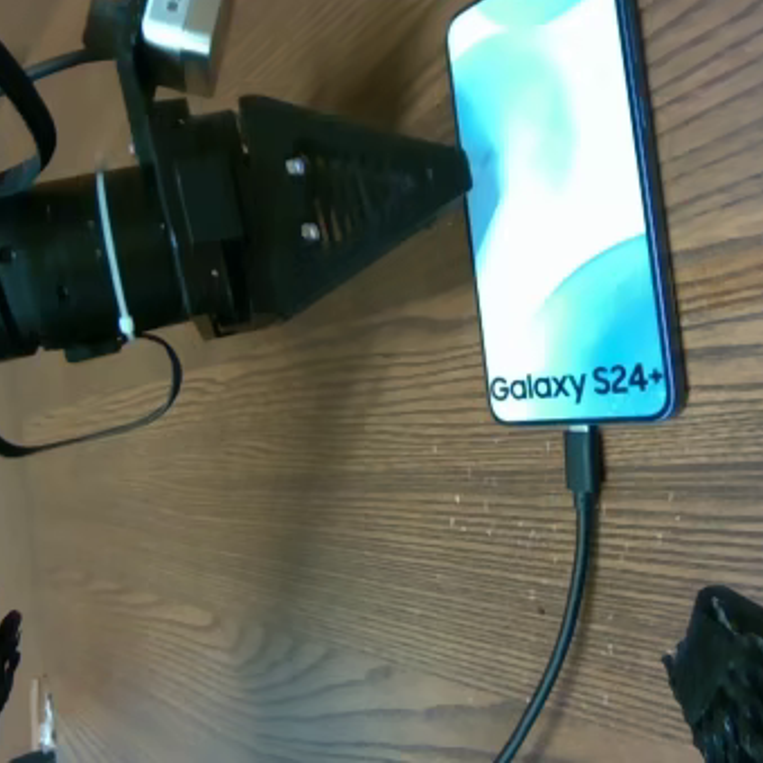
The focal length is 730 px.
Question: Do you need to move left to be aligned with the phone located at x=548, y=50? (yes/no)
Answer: no

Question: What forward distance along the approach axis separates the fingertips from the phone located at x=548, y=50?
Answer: The phone located at x=548, y=50 is 19.6 cm ahead.

